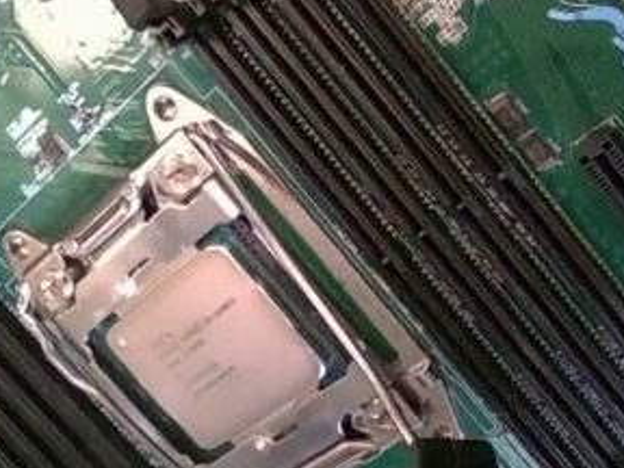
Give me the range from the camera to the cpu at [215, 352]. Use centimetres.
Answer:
19.6 centimetres
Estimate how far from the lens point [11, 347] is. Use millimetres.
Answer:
222 millimetres
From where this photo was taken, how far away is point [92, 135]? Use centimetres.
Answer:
19.6 centimetres
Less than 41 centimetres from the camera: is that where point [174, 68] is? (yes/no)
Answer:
yes
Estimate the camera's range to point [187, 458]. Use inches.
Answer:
8.4 inches
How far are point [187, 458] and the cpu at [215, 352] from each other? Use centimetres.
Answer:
3.6 centimetres
